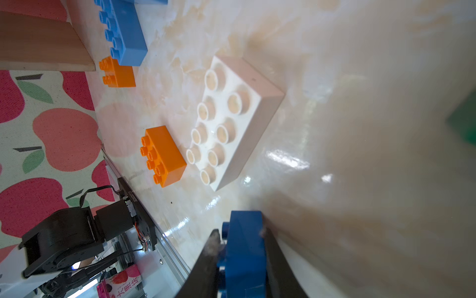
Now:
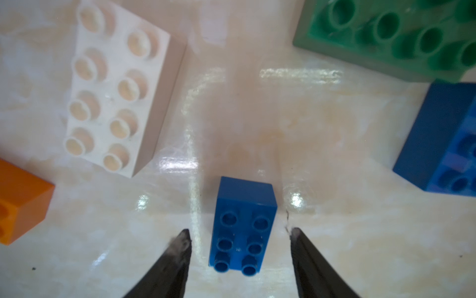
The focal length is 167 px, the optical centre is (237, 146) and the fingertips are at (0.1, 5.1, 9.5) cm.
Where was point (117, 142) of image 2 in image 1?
[211, 165]
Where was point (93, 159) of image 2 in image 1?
[198, 167]
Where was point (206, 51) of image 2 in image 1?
[303, 104]
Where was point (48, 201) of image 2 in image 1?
[182, 171]
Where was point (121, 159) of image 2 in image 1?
[210, 178]
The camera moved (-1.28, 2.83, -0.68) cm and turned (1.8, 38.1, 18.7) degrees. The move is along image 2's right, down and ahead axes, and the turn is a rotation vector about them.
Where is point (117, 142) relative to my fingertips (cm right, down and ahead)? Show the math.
In image 1: (211, 165)
Lens distortion: small
Corrected for the turn = (211, 165) rotated by (-1.8, -38.1, -18.7) degrees = (75, 214)
Parallax in y = 214 - 142 = 72 px
Pixels from centre = 214 - 146 = 68 px
Depth = (focal length × move down - pixels from centre × move ahead) / parallax = (167 × 2.83 - 68 × (-0.68)) / 72 = (472.61 - (-46.24)) / 72 = 518.85 / 72 = 7.2 cm
Right of the camera = (x - centre x) × depth / focal length = (117 - 237) × 7.2 / 167 = -5.2 cm
Down from the camera = (y - centre y) × depth / focal length = (142 - 146) × 7.2 / 167 = -0.2 cm
From the fingertips = (right, down, depth) - fingertips = (-5.2, -0.2, 7.2) - (0.1, 5.1, 9.5) = (-5.3, -5.3, -2.3) cm
Between the fingers? no
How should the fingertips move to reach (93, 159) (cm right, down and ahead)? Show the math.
In image 1: (198, 167)
Lens distortion: small
Corrected for the turn = (198, 167) rotated by (-1.8, -38.1, -18.7) degrees = (50, 227)
Parallax in y = 227 - 159 = 68 px
Pixels from centre = 227 - 146 = 81 px
Depth = (focal length × move down - pixels from centre × move ahead) / parallax = (167 × 2.83 - 81 × (-0.68)) / 68 = (472.61 - (-55.08)) / 68 = 527.69 / 68 = 7.8 cm
Right of the camera = (x - centre x) × depth / focal length = (93 - 237) × 7.8 / 167 = -6.7 cm
Down from the camera = (y - centre y) × depth / focal length = (159 - 146) × 7.8 / 167 = 0.6 cm
From the fingertips = (right, down, depth) - fingertips = (-6.7, 0.6, 7.8) - (0.1, 5.1, 9.5) = (-6.8, -4.5, -1.7) cm
Between the fingers? no
